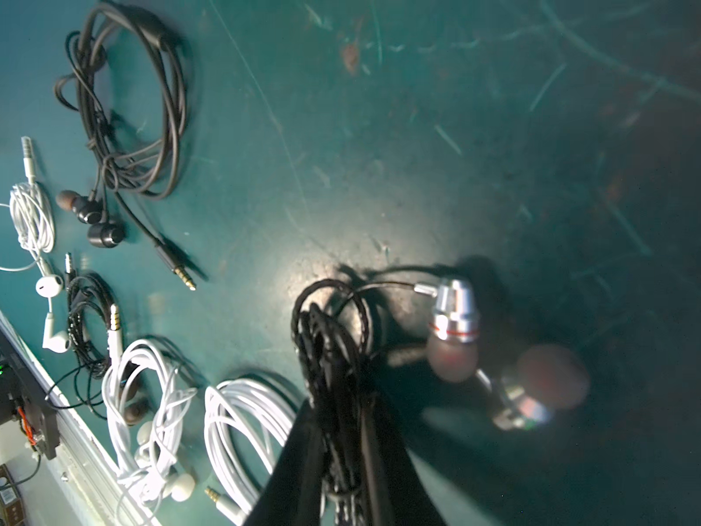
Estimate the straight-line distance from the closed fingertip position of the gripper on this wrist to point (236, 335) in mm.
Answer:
55

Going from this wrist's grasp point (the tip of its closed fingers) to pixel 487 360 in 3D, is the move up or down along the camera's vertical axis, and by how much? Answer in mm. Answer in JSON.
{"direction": "up", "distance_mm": 23}

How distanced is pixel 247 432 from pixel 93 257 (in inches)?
6.28

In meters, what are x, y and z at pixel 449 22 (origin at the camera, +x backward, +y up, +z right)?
(-0.067, 0.051, 0.022)

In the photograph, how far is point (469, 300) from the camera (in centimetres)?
7.4

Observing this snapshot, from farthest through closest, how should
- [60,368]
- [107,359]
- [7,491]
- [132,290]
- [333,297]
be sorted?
[7,491]
[60,368]
[107,359]
[132,290]
[333,297]

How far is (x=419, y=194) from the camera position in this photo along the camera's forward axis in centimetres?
7.8

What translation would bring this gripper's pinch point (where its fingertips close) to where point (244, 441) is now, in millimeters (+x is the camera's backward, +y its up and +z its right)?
(-39, -30, -44)

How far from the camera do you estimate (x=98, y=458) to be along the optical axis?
0.25 metres

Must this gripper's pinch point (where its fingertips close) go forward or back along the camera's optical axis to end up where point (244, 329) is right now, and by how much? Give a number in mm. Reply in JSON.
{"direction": "forward", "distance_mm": 25}

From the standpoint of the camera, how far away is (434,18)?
0.224ft

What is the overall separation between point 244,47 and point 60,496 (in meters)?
0.52

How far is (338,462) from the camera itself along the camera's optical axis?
80 millimetres

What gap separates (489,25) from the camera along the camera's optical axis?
64mm

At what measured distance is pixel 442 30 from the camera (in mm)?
68

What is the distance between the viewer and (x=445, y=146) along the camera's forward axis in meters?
0.07

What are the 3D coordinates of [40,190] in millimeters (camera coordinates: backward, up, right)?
(-200, 49, -229)

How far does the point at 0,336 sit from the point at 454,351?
0.56m

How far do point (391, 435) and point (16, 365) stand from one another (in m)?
0.48

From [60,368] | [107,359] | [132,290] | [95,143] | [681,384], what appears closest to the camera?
[681,384]

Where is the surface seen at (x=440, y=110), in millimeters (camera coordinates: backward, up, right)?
(-72, 35, 22)

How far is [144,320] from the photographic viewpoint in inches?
6.37

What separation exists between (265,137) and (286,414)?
93 millimetres

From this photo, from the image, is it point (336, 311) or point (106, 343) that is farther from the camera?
point (106, 343)

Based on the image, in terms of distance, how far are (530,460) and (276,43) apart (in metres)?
0.13

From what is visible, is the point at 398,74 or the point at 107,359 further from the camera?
the point at 107,359
